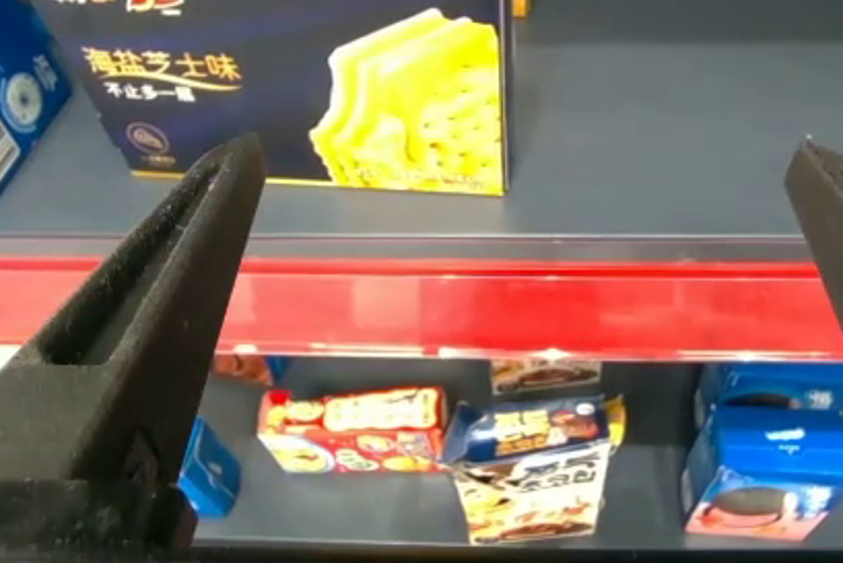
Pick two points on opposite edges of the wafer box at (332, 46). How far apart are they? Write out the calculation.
Actual size ≈ 15.8 cm
Edges: (60, 46), (510, 46)
Size in pixels = 510 − 60 = 450 px
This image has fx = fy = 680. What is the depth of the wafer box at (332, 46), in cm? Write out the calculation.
Depth = focal length × actual size ÷ size in pixels = 680 × 15.8 ÷ 450 = 23.9 cm
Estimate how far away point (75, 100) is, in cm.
31.7
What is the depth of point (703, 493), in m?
0.51
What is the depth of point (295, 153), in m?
0.26
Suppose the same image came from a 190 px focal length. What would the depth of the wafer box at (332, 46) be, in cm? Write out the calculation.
Depth = focal length × actual size ÷ size in pixels = 190 × 15.8 ÷ 450 = 6.7 cm
